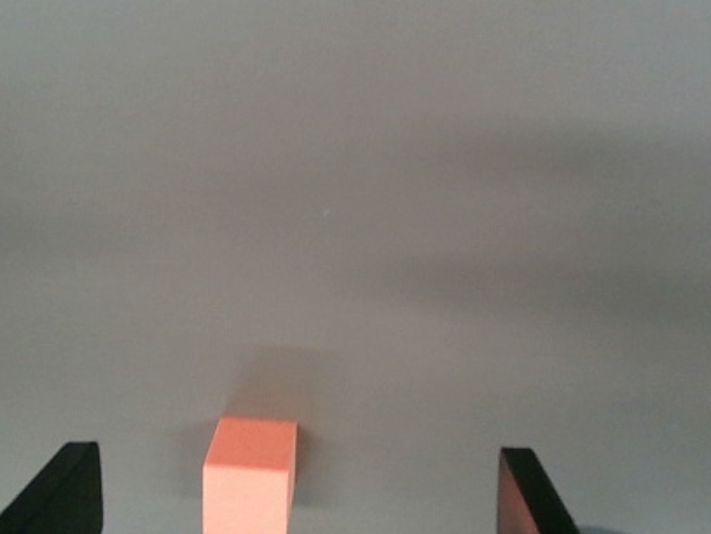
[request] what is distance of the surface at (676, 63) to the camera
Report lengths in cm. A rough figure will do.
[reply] 43 centimeters.
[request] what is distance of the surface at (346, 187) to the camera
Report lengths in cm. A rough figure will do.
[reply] 46 centimeters.
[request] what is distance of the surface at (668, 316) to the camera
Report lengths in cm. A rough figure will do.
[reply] 50 centimeters.
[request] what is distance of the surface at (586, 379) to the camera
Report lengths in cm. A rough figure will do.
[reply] 52 centimeters.
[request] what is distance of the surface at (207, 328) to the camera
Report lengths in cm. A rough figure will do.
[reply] 51 centimeters.
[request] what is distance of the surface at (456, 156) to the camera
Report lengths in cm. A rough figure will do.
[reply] 45 centimeters.
